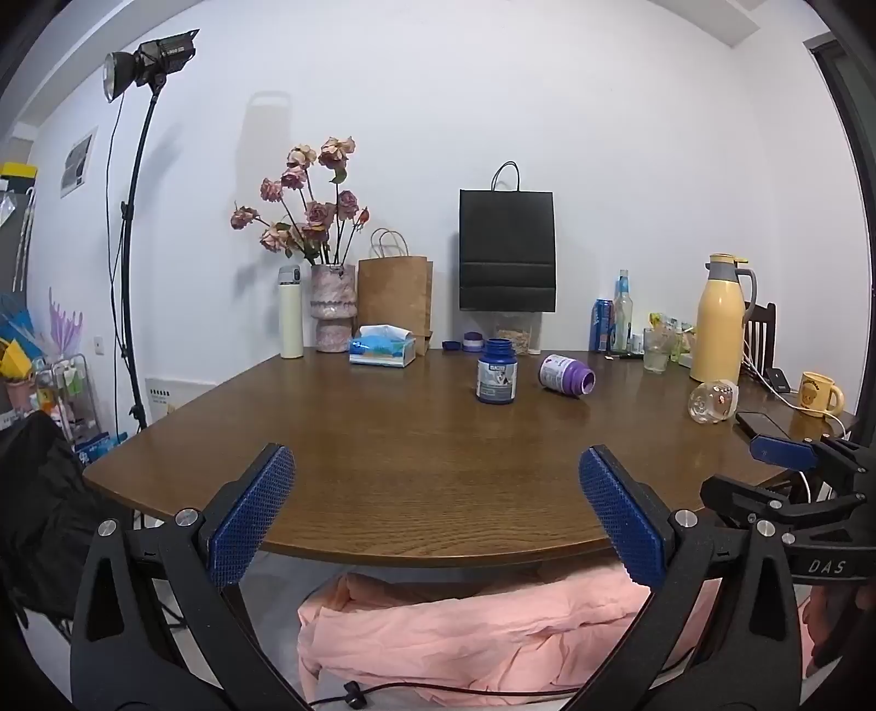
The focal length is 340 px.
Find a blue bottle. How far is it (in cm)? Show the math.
Pixel: (497, 366)
Endpoints: (478, 370), (516, 372)
Size in pixels = √((516 − 478)² + (372 − 370)²) = 38 px
True size ≈ 6.0 cm
Depth = focal length × true size ÷ size in pixels = 340 × 6.0 ÷ 38 = 53.7 cm
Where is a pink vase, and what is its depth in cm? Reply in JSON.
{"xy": [333, 282], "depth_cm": 83.7}
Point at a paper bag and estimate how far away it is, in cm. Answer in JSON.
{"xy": [393, 290], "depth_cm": 89.2}
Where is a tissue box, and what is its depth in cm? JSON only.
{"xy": [390, 347], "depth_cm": 73.7}
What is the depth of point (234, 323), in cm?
96.9
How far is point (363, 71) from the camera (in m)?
0.812
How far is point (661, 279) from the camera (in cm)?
95.9
